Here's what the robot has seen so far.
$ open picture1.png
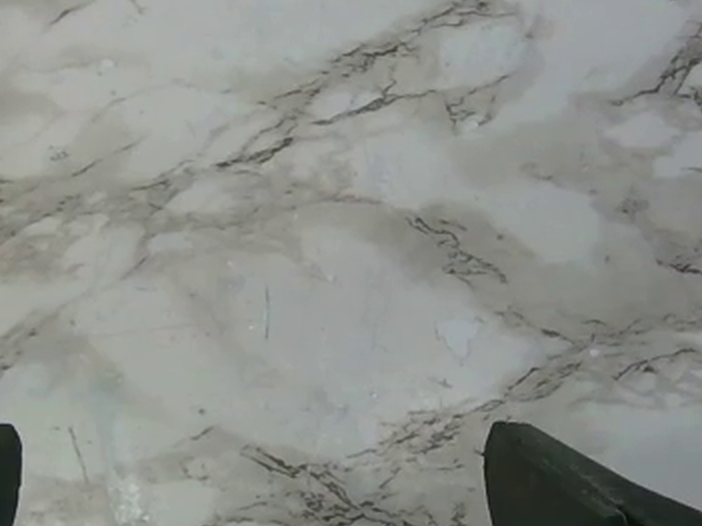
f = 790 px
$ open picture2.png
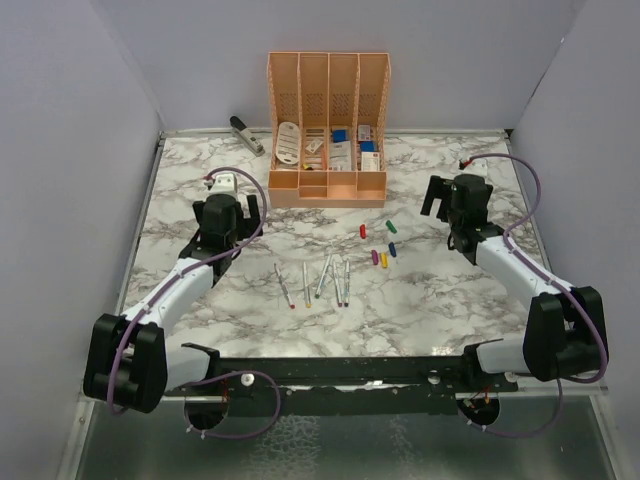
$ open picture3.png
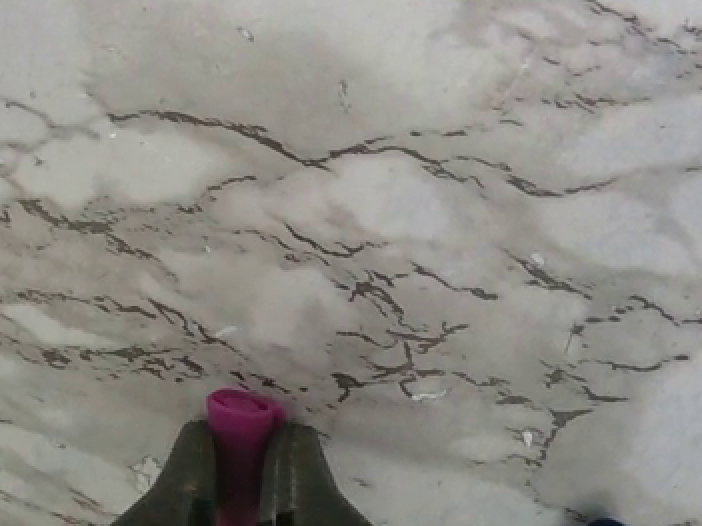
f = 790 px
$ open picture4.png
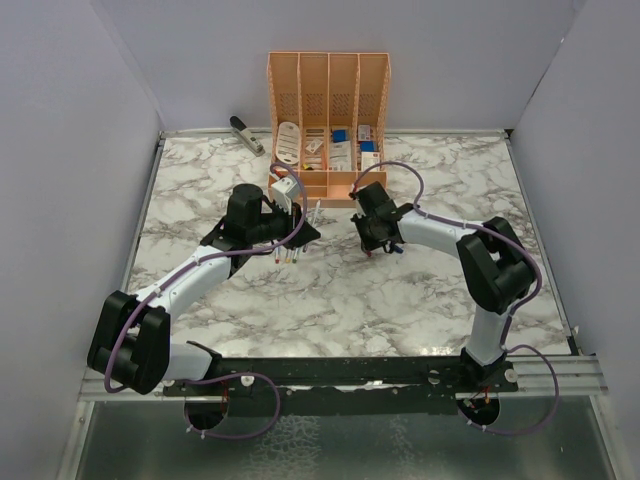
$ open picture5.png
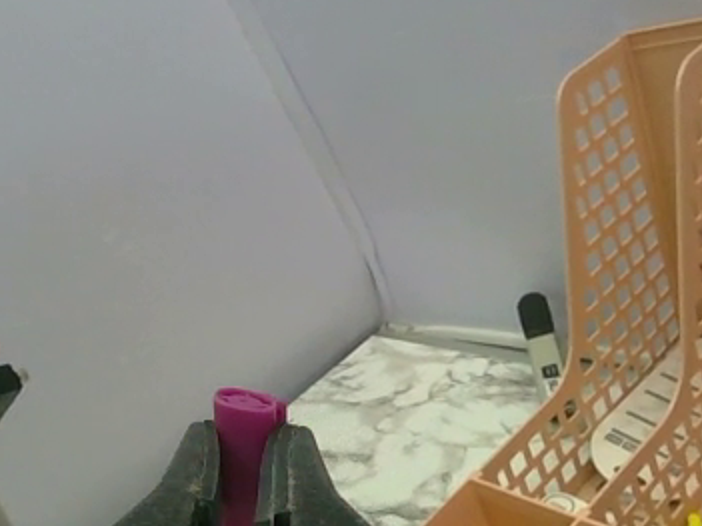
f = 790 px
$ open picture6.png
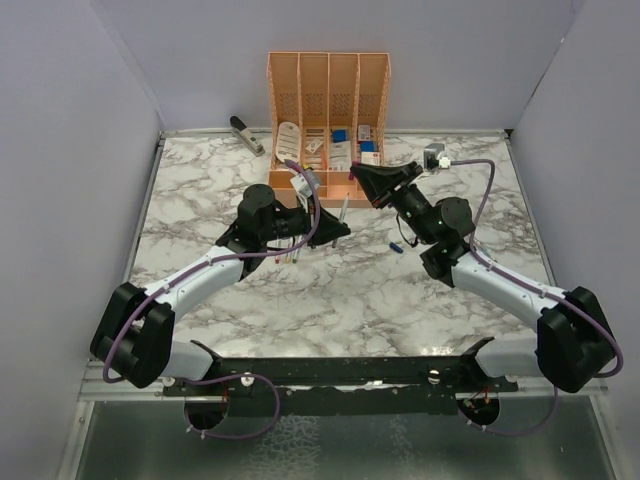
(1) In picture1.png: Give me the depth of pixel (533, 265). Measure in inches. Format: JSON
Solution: {"value_in": 11.5}
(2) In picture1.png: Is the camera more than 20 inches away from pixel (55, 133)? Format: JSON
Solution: {"value": false}
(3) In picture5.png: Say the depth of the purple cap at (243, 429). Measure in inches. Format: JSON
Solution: {"value_in": 5.2}
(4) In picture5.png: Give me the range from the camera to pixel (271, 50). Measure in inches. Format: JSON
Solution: {"value_in": 33.2}
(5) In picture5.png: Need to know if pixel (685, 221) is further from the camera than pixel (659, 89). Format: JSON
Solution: {"value": false}
